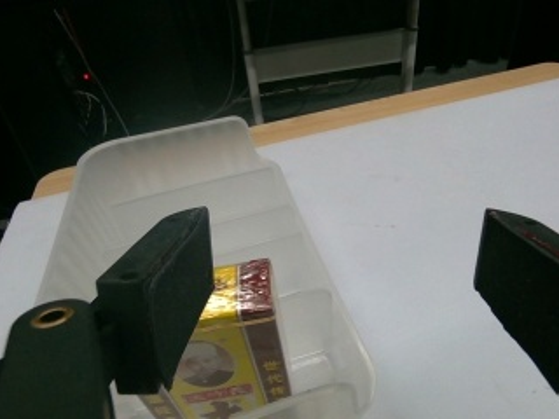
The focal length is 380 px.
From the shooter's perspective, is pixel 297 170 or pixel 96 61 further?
pixel 96 61

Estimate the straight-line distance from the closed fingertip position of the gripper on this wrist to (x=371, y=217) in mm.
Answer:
229

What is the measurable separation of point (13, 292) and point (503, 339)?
0.368 meters

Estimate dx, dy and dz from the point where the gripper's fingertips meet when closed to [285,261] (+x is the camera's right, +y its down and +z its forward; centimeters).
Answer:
(-1.3, 2.8, 15.3)

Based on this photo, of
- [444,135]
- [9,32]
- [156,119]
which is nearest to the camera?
[444,135]

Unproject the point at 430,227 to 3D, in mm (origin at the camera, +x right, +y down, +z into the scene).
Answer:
(129, 16, 314)

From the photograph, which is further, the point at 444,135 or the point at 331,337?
the point at 444,135

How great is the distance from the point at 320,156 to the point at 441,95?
9.47 inches

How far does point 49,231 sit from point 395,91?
1.744 metres

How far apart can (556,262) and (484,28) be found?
7.557 ft

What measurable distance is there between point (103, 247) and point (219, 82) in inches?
62.56

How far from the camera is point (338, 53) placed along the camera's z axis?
1.557 meters

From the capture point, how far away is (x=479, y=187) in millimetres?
345

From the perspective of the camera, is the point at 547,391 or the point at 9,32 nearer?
the point at 547,391

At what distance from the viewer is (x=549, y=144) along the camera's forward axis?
0.384 meters

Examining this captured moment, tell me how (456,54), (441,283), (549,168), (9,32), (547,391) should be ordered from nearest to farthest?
1. (547,391)
2. (441,283)
3. (549,168)
4. (9,32)
5. (456,54)

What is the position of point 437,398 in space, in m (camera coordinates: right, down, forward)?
(0.091, 0.109, 0.210)

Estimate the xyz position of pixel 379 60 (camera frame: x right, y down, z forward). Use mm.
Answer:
(435, -646, 1608)

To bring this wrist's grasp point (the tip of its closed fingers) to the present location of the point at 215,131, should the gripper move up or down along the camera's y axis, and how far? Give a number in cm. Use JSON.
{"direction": "up", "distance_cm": 7.0}

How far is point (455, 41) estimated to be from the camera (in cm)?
192.3

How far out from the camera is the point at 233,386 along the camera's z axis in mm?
156

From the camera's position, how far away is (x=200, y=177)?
0.326 meters

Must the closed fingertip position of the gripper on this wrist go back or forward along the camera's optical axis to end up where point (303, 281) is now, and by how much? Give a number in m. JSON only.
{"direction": "forward", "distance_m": 0.150}

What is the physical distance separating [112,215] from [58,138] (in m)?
1.158

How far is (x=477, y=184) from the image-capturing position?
34.9 cm

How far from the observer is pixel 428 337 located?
0.786 ft

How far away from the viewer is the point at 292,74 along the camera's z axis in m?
1.583
